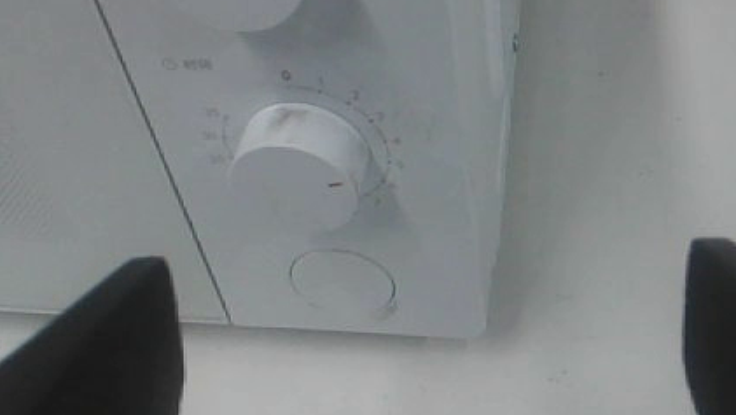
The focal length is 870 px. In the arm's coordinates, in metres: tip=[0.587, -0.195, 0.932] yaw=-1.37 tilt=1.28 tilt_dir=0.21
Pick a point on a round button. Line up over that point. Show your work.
Round button: pixel (341, 281)
Spot straight below the gripper: below the picture
Error right in the picture: about -0.023 m
Error up in the picture: about 0.108 m
Picture right, in the arm's axes = (cos(yaw), sin(yaw)) = (cos(-1.37), sin(-1.37)) = (0.199, -0.980)
Picture up, in the arm's axes = (-sin(yaw), cos(yaw)) = (0.980, 0.199)
Move = error right * picture right + error up * picture up = -0.023 * (0.199, -0.980) + 0.108 * (0.980, 0.199) = (0.101, 0.044) m
Goal = tip + move = (0.587, -0.195) + (0.101, 0.044) = (0.688, -0.151) m
Length of the move = sqrt(0.101^2 + 0.044^2) = 0.110 m
Lined up to begin with (within 0.02 m)? 0.110 >= 0.02, so no
